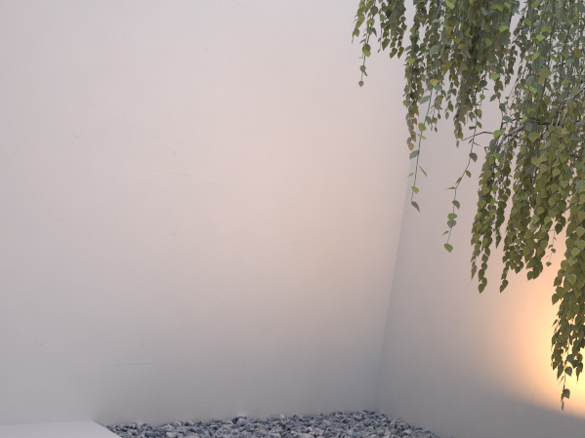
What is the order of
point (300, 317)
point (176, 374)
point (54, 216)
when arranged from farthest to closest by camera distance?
1. point (300, 317)
2. point (176, 374)
3. point (54, 216)

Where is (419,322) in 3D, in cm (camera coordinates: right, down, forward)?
(68, 57, 457)

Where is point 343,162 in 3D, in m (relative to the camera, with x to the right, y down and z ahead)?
(0.26, -0.31, 4.62)

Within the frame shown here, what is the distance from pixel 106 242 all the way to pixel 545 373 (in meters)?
2.04

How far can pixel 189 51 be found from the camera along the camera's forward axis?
418 centimetres

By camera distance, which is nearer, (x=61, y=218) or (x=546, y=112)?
(x=546, y=112)

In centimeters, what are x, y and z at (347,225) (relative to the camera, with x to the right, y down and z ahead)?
(29, 4, 465)

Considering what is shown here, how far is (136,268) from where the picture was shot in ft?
13.5

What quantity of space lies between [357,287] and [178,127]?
1.29 meters

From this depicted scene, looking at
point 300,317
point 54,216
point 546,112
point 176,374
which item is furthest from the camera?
point 300,317

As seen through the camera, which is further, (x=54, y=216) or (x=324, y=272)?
(x=324, y=272)

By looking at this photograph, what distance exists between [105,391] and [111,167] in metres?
0.99

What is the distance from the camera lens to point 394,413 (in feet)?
15.2

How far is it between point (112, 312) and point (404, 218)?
160cm

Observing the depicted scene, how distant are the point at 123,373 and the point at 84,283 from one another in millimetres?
447

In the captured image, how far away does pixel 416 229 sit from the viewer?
471 cm

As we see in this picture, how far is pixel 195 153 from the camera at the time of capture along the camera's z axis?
4222 mm

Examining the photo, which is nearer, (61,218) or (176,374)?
(61,218)

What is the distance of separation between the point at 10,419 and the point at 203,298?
2.92 ft

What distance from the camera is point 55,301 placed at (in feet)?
13.0

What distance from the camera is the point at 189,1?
4.17 meters

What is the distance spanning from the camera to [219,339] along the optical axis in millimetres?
4336

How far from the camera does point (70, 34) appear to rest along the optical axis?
3937mm
